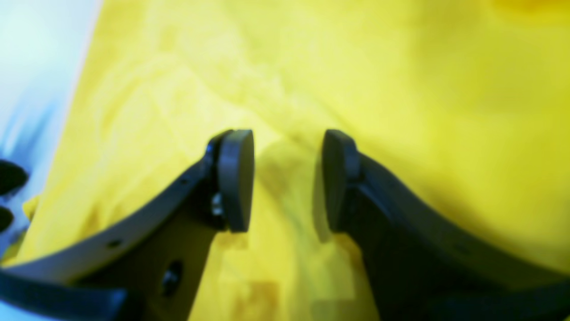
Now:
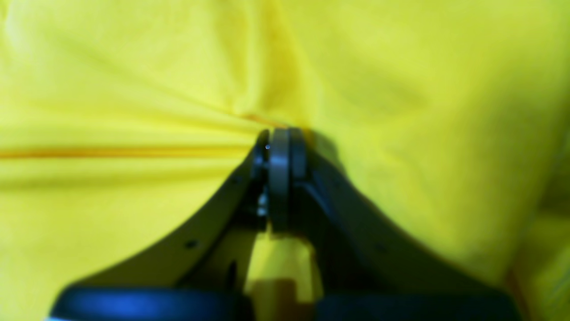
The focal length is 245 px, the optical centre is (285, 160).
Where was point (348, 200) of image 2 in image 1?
on the gripper
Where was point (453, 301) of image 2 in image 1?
on the gripper
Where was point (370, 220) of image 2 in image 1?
on the gripper
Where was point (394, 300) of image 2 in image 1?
on the gripper
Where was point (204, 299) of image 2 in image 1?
on the gripper
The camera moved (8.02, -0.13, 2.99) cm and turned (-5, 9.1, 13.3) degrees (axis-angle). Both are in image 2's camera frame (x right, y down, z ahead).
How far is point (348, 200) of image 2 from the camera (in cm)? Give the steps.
In image 1: it moves with the camera, so can't triangulate
Depth by eye ≈ 7.6 cm
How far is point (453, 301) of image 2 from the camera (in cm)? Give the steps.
In image 1: it moves with the camera, so can't triangulate
Depth by eye ≈ 4.0 cm
